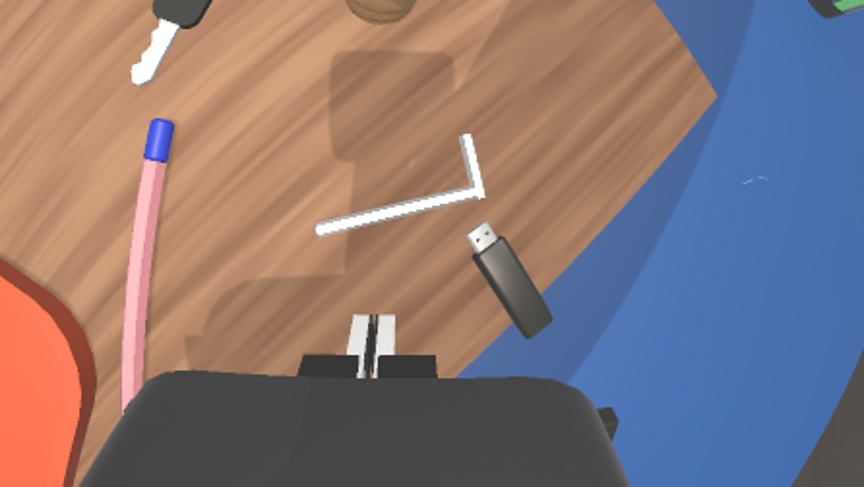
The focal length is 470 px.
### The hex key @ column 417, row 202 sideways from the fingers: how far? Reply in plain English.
I'd say 0.013 meters right.

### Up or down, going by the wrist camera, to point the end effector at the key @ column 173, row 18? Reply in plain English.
Nudge it up.

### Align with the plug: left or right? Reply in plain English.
Looks like right.

